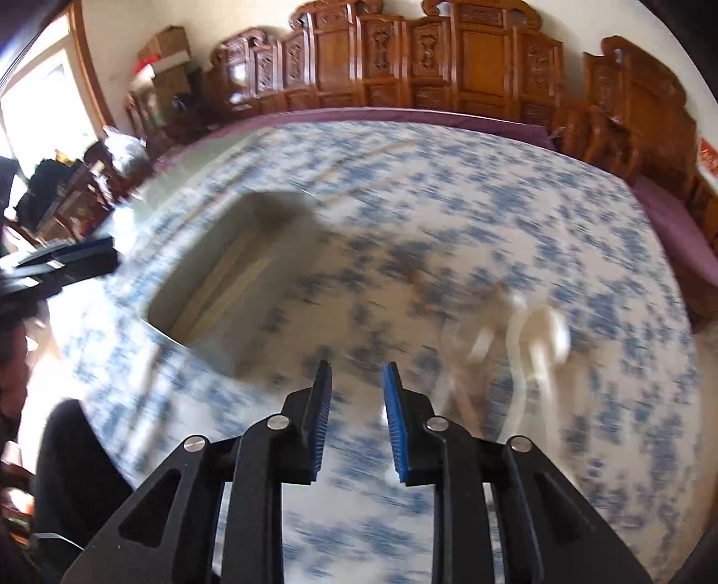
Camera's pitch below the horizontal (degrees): 51
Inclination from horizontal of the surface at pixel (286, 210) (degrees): 83
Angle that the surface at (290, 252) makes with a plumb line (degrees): 0
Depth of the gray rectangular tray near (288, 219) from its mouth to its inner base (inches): 2.1
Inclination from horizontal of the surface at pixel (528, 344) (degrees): 23
